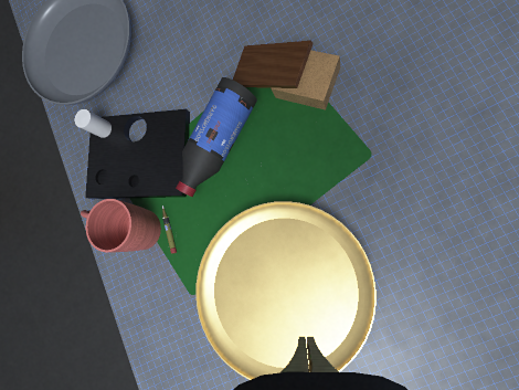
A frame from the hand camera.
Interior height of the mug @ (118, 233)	8.1 centimetres
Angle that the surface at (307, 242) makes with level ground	0 degrees
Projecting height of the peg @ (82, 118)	4.8 centimetres
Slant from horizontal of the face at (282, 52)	21 degrees
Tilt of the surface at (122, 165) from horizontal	0 degrees
